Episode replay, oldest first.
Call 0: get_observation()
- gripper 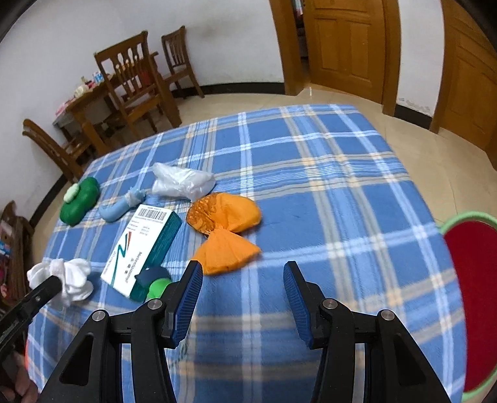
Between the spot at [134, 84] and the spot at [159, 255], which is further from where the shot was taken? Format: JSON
{"estimate": "spot at [134, 84]"}
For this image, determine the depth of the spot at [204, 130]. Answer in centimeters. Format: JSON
{"estimate_cm": 30.0}
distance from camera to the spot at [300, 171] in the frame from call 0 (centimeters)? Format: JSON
{"estimate_cm": 19.9}
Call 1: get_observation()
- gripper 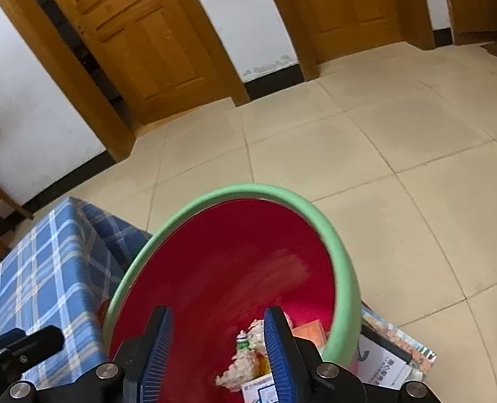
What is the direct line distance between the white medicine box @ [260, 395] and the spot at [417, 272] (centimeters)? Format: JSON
{"estimate_cm": 56.9}
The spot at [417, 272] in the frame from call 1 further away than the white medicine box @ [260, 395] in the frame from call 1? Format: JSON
{"estimate": true}
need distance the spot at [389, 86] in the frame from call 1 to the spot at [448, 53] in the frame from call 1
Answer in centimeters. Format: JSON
{"estimate_cm": 66.3}
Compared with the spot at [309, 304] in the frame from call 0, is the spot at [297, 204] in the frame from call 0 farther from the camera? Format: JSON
{"estimate": true}
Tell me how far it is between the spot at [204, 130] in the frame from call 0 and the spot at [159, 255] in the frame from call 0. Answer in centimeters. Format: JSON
{"estimate_cm": 21.5}
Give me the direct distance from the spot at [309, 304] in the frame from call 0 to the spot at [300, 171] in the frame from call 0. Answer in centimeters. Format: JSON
{"estimate_cm": 14.7}
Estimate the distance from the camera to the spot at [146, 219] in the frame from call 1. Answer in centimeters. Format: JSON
{"estimate_cm": 131.4}
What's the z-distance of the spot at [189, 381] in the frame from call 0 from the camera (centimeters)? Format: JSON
{"estimate_cm": 9.3}
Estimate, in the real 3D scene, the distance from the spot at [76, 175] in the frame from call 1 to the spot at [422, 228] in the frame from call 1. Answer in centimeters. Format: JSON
{"estimate_cm": 212.7}
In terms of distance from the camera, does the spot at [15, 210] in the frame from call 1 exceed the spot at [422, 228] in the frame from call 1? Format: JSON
{"estimate": true}
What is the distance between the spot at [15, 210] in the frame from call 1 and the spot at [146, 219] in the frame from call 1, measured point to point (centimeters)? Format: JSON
{"estimate_cm": 166.7}
